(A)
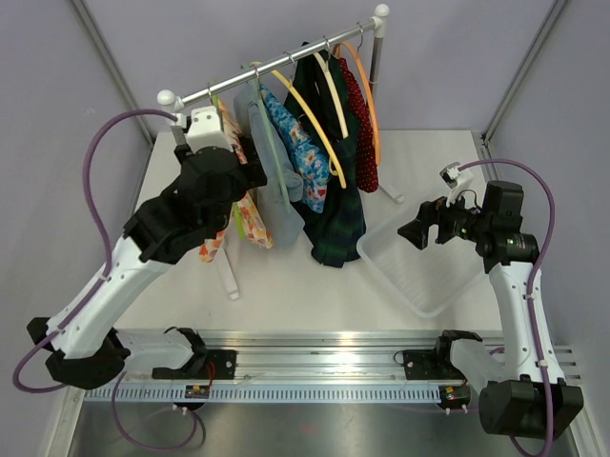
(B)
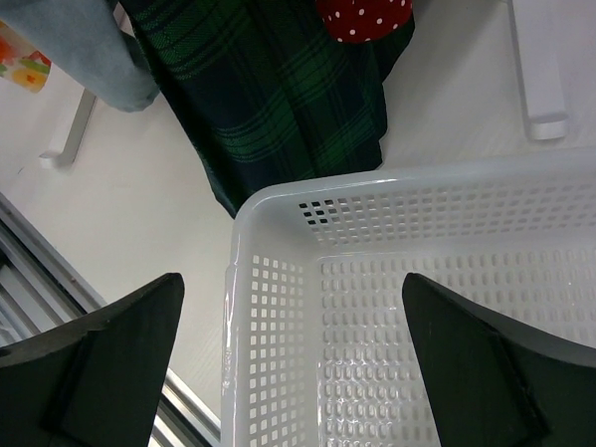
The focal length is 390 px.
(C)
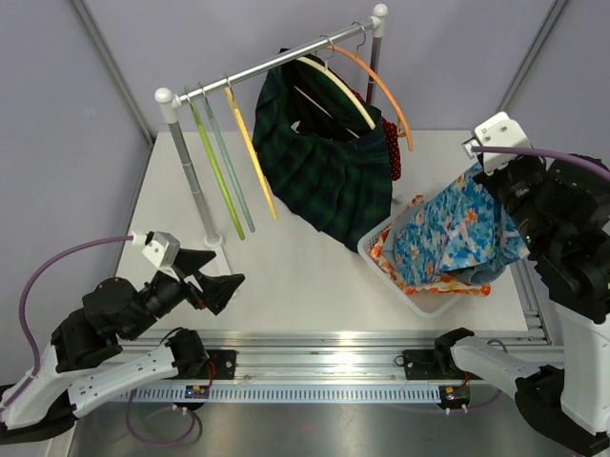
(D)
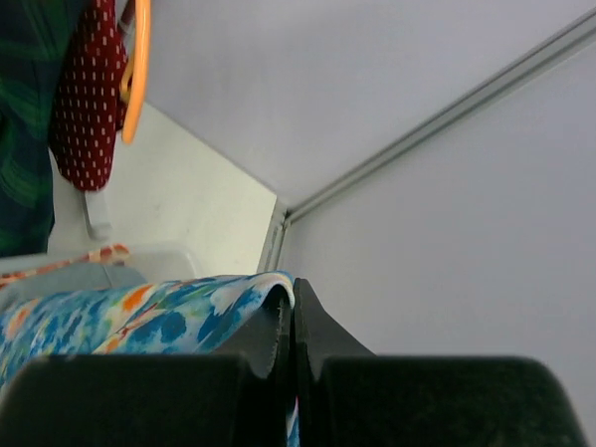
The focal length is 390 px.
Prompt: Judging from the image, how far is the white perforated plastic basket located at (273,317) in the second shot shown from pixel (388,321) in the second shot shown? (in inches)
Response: My estimate is 4.2 in.

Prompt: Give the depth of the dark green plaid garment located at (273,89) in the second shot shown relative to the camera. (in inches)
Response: The depth is 9.6 in.

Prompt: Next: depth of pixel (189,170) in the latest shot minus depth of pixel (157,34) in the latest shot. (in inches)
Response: Pixel (189,170) in the latest shot sits 4.2 in further back.

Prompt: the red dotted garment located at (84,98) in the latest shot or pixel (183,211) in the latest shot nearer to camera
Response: That's the red dotted garment located at (84,98) in the latest shot.

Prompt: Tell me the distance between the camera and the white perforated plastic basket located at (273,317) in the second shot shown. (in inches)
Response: About 12.5 in.

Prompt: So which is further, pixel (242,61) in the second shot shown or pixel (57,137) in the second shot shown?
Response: Pixel (57,137) in the second shot shown is deeper.

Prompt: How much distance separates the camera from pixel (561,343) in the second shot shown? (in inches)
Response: About 3.1 in from the camera.

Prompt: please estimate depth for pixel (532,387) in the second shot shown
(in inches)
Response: I'd say 2.7 in.

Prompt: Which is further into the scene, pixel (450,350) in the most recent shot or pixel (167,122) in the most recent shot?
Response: Pixel (167,122) in the most recent shot sits farther back.

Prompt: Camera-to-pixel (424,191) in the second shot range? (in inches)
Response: 10.7 in.

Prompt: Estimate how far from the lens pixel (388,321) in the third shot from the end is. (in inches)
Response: The camera is 13.8 in from pixel (388,321) in the third shot from the end.

